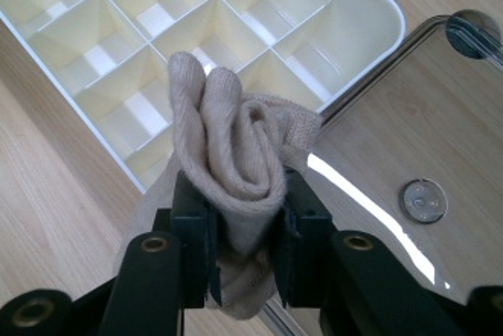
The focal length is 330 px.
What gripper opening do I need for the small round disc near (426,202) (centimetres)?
I'd estimate 3.6 cm.
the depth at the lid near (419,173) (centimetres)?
Close to 26.5 cm.
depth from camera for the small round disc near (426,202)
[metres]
It's about 0.259 m away.
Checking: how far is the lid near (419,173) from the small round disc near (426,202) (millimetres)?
Best guess: 23 mm.
